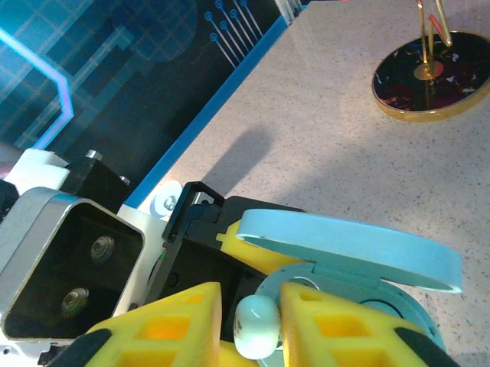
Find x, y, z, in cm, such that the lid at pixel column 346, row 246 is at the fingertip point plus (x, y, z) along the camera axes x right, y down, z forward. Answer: (2.1, -2.1, -2.8)
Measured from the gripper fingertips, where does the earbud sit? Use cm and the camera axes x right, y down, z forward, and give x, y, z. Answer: (0.2, 0.5, -0.3)
